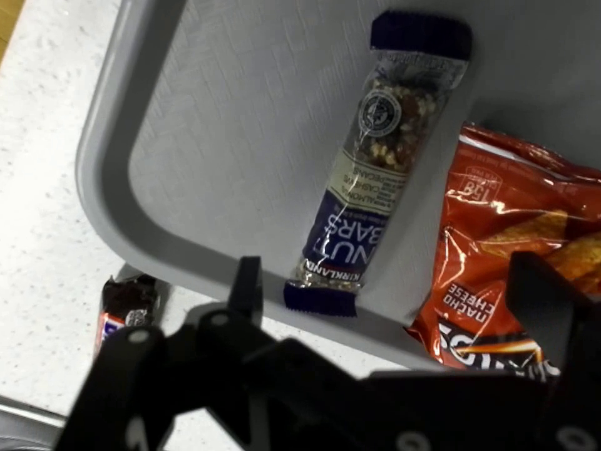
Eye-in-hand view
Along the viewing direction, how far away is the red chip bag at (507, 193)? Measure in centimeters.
21.6

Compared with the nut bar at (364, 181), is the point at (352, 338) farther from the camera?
Yes

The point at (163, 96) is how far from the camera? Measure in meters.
0.210

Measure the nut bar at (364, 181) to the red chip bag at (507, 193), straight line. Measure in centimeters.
6.8

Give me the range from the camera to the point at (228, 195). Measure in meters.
0.238

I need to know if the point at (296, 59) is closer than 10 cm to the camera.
No

